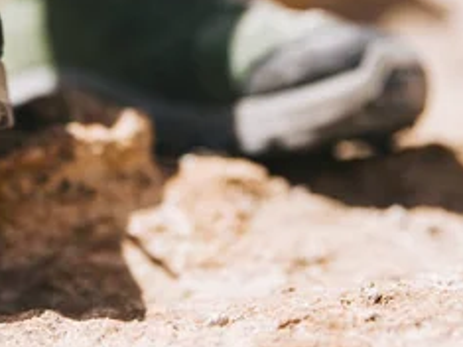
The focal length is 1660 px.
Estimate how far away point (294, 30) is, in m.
0.803
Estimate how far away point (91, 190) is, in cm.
74.3
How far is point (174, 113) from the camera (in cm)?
83.1
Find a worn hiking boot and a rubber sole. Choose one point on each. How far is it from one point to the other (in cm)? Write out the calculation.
Worn hiking boot: at (196, 38), depth ≈ 82.4 cm
Rubber sole: at (270, 115), depth ≈ 79.8 cm
Gap in the image plane ≈ 5.1 cm
Depth gap = 82.4 - 79.8 = 2.6 cm
Straight-line distance = √(gap in the image plane² + depth gap²) = √(5.1² + 2.6²) = 5.7 cm
